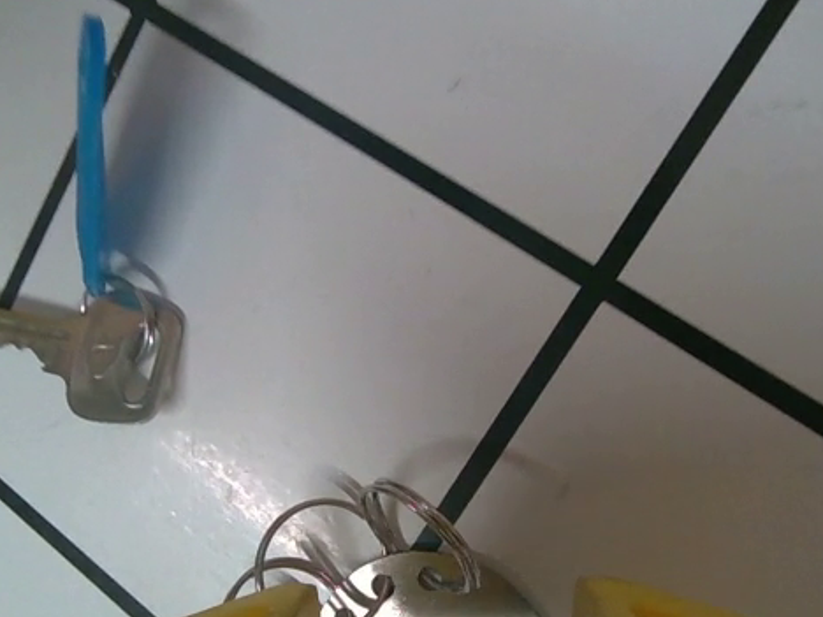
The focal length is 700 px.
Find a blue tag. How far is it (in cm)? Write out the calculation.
Location: (92, 37)
Opposite edges: (90, 16), (92, 296)
Apparent span = √((92 - 90)² + (296 - 16)²) = 280 px
Actual span ≈ 5.2 cm
Depth = focal length · actual span / apparent span = 700 · 5.2 / 280 = 13.0 cm
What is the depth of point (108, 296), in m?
0.132
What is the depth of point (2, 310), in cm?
13.9
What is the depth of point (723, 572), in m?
0.104
